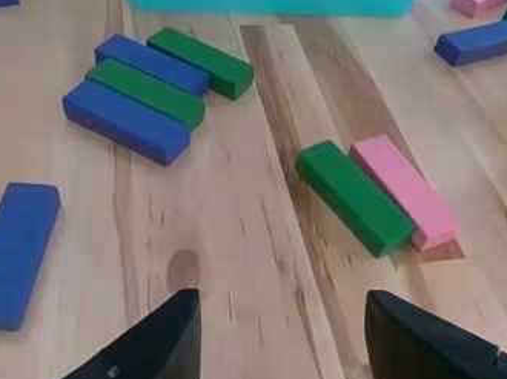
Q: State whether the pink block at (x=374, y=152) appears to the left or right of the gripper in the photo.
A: Right.
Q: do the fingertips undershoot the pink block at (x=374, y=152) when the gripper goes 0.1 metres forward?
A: Yes.
